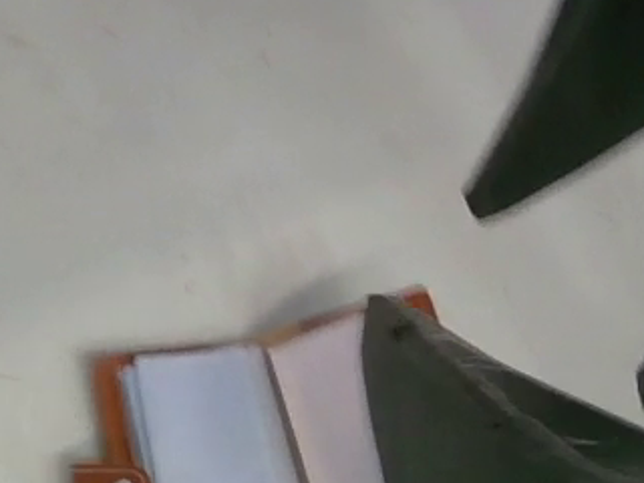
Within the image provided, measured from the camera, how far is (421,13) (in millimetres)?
562

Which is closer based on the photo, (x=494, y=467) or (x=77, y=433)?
(x=494, y=467)

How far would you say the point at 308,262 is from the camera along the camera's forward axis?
0.434 m

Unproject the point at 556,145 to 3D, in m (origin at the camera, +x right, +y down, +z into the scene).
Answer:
(0.068, -0.029, 0.275)

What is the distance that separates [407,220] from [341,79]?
0.301 feet

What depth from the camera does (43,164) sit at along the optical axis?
0.391 metres

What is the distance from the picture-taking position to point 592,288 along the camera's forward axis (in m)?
0.512

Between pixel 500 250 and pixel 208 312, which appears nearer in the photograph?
pixel 208 312

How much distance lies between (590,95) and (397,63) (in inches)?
10.66

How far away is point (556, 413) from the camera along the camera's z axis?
0.100 m

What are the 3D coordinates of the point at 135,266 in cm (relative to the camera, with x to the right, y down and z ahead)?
(-8.6, 1.2, 38.9)

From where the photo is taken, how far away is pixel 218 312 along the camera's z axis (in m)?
0.399

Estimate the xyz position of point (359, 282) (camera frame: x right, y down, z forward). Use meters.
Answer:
(0.016, 0.020, 0.442)

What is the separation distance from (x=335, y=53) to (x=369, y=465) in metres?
0.242

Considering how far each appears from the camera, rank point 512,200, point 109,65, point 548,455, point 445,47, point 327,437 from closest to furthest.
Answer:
1. point 548,455
2. point 512,200
3. point 327,437
4. point 109,65
5. point 445,47

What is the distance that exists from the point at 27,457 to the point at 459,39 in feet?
1.234

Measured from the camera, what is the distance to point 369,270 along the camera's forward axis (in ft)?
1.472

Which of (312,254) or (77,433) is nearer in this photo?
(77,433)

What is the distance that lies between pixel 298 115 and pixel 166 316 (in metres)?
0.149

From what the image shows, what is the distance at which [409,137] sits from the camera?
1.656 ft

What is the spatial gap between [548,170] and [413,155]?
0.224 meters

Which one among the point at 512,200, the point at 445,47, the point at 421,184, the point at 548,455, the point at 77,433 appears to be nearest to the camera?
the point at 548,455

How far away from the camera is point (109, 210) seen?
39.6 centimetres
